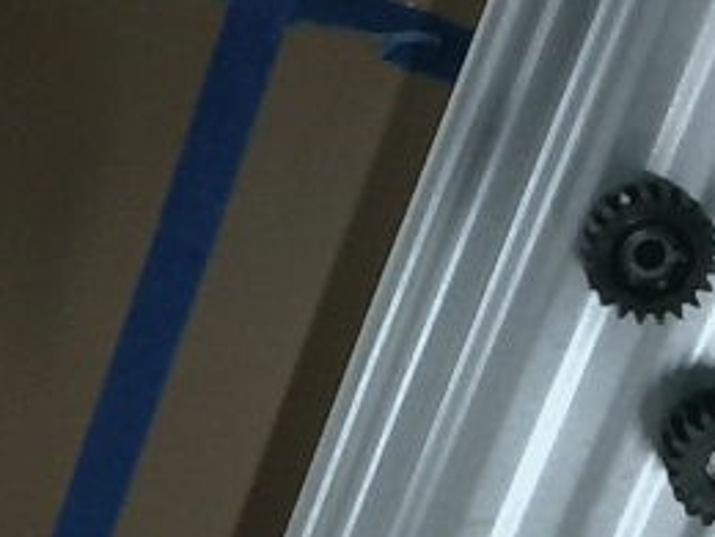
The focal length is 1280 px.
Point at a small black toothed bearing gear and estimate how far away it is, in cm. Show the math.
Position in the image: (653, 249)
Edges: (616, 188), (682, 312)
Apparent size = √((682 - 616)² + (312 - 188)²) = 140 px
Actual size ≈ 2.1 cm
Distance = focal length · actual size / apparent size = 1280 · 2.1 / 140 = 19.2 cm
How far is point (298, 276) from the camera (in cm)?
20.8
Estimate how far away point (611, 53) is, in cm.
19.8
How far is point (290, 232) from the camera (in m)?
0.21
